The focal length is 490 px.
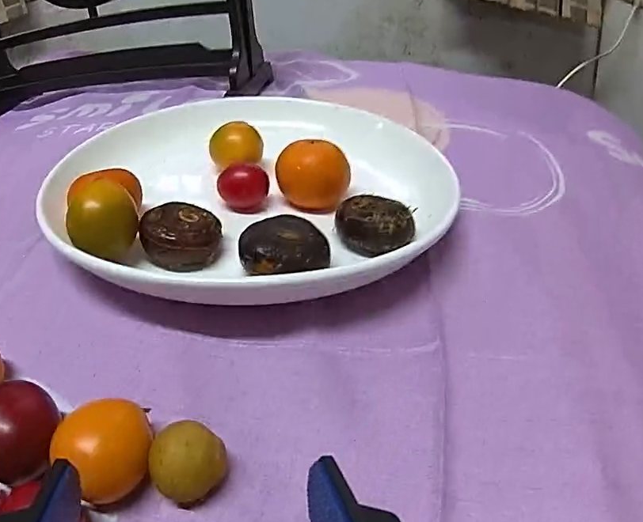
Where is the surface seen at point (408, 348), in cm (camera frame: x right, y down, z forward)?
(3.9, 3.7, 21.2)

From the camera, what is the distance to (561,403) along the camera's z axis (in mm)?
186

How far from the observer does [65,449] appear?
5.21 inches

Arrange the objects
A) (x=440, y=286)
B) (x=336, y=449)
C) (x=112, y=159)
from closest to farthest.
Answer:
(x=336, y=449) < (x=440, y=286) < (x=112, y=159)

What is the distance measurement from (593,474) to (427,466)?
0.072 metres

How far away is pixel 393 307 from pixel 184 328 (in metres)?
0.099

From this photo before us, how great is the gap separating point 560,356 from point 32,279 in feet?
0.917

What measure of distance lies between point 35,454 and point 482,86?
0.541 m

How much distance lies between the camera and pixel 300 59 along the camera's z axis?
57.9 centimetres

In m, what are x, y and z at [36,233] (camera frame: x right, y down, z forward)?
(-0.181, -0.023, 0.277)

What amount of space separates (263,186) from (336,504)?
214 mm

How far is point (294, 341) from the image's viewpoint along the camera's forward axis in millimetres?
213

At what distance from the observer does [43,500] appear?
8.0cm

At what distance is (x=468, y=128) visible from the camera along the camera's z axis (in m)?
0.407

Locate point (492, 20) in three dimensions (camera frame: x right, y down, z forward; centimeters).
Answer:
(40.4, -53.4, 94.4)

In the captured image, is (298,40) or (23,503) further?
(298,40)

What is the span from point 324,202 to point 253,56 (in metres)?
0.278

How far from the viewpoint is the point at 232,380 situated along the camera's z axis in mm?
193

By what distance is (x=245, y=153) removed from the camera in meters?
0.313

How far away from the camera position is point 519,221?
0.296 meters

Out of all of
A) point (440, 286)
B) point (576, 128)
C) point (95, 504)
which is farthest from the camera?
point (576, 128)

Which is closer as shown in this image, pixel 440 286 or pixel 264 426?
pixel 264 426

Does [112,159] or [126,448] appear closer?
[126,448]
